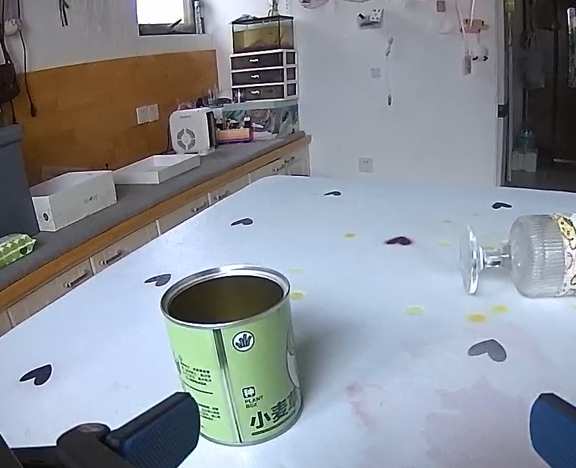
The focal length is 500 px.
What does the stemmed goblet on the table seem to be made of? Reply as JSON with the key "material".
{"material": "glass"}
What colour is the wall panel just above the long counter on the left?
Orange-brown
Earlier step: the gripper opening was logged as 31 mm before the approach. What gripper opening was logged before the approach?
The gripper opening was logged as 31 mm.
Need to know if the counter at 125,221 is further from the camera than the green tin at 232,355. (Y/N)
Y
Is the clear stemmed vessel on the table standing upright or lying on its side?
Lying on its side
